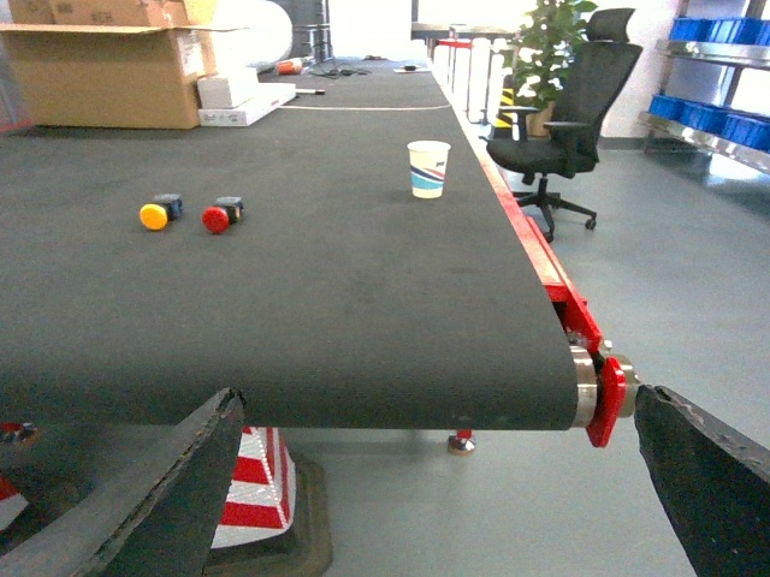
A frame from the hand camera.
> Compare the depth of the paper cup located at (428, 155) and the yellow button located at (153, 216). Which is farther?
the paper cup
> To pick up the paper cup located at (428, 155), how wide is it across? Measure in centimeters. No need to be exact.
approximately 6 centimeters
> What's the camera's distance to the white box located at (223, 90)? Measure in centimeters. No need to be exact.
approximately 134 centimeters
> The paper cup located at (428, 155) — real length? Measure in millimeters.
approximately 101 millimeters
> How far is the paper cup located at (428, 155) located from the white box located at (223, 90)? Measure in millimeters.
approximately 805 millimeters
